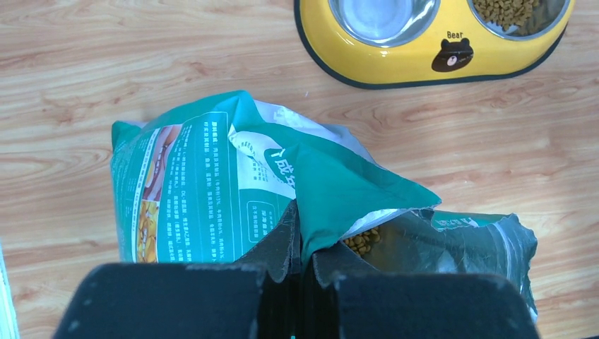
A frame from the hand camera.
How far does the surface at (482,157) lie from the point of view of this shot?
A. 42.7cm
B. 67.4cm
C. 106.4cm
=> A
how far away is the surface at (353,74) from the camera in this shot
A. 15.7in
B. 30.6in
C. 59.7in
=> A
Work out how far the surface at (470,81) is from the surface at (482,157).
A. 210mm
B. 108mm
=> B
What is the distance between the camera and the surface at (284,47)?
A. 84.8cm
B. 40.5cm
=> B
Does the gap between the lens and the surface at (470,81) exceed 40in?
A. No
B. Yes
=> A
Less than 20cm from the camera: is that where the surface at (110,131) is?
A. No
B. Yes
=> A
